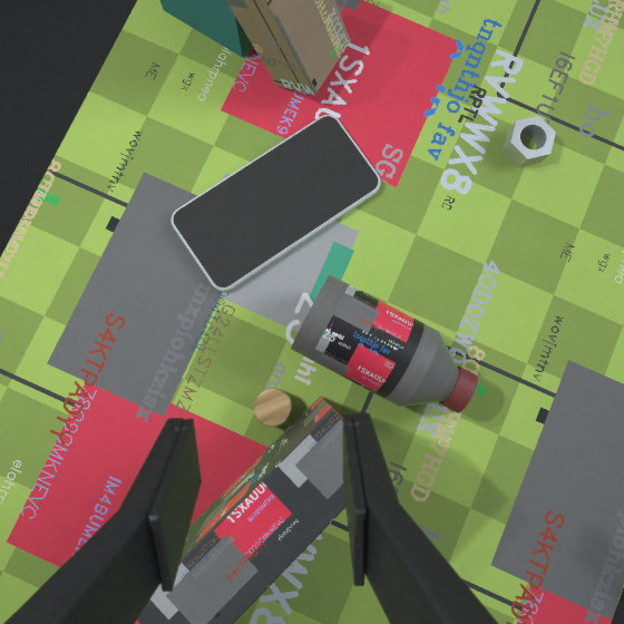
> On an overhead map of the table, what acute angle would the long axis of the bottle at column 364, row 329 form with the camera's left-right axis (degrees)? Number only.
28
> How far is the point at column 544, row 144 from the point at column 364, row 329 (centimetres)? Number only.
21.4
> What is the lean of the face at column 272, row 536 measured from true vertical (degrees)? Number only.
90
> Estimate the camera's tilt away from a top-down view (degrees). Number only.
7
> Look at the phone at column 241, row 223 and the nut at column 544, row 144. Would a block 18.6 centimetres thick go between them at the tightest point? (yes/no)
No
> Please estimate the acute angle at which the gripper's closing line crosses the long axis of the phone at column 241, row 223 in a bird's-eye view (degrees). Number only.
33
